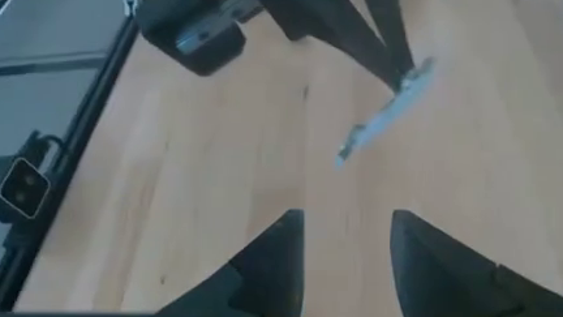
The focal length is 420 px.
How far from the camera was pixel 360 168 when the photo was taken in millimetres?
374

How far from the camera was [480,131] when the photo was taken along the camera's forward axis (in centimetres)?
37.8

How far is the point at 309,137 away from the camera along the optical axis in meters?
0.41

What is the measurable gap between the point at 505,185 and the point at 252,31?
0.35 metres

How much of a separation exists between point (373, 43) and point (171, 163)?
0.28m

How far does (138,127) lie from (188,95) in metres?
0.06

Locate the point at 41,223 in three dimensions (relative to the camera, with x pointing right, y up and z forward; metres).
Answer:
(-0.214, -0.058, 0.388)

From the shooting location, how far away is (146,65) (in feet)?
1.73

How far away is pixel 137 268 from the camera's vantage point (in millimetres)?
348

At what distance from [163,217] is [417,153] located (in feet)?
0.76

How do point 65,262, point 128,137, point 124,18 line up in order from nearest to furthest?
point 65,262
point 128,137
point 124,18

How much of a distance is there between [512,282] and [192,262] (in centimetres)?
30.5

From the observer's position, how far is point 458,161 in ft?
1.19

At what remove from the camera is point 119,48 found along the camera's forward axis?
553 mm

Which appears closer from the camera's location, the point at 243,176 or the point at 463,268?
the point at 463,268

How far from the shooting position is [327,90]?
1.461ft

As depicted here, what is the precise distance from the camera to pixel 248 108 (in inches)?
17.63

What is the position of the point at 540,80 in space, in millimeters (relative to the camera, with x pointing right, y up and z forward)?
(256, 78, 405)

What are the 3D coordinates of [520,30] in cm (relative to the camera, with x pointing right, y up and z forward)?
(26.4, 14.1, 45.4)

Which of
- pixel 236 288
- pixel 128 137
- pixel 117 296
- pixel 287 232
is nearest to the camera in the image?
pixel 236 288

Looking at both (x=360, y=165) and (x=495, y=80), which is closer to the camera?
(x=360, y=165)

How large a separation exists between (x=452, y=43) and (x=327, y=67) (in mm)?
140

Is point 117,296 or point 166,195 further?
point 166,195
